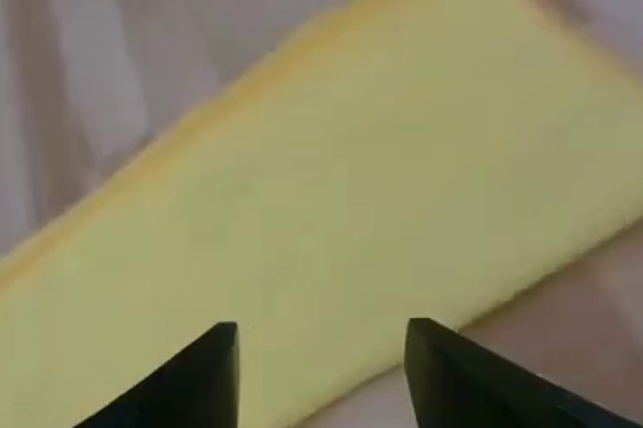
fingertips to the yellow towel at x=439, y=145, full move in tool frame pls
right by 5.0 cm / up by 2.1 cm / forward by 10.4 cm

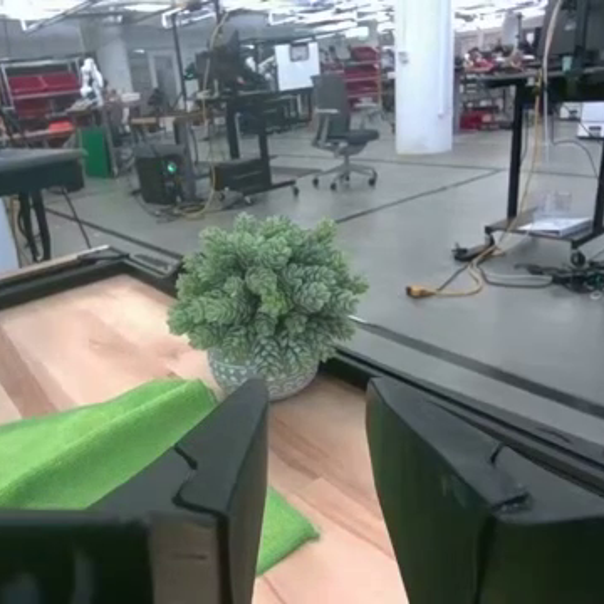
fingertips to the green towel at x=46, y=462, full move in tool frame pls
left by 14.9 cm / down by 16.0 cm / forward by 19.3 cm

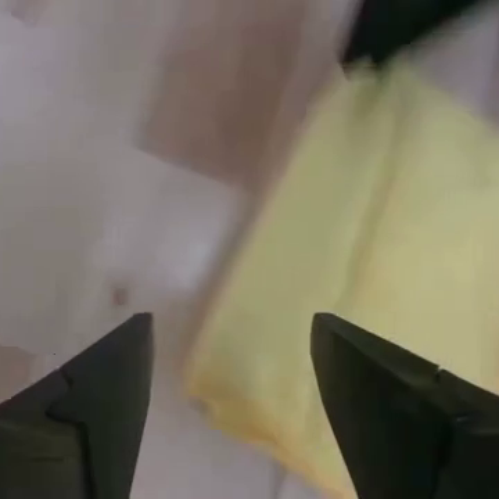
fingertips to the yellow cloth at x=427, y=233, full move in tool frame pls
right by 8.3 cm / up by 0.1 cm / forward by 7.1 cm

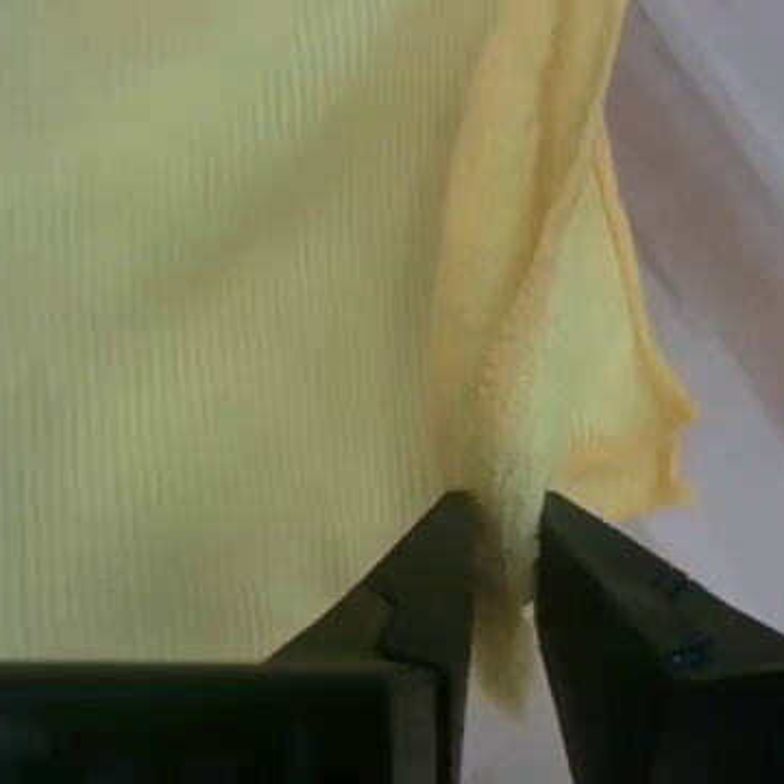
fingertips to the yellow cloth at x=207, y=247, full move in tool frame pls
left by 5.2 cm / up by 3.5 cm / forward by 3.8 cm

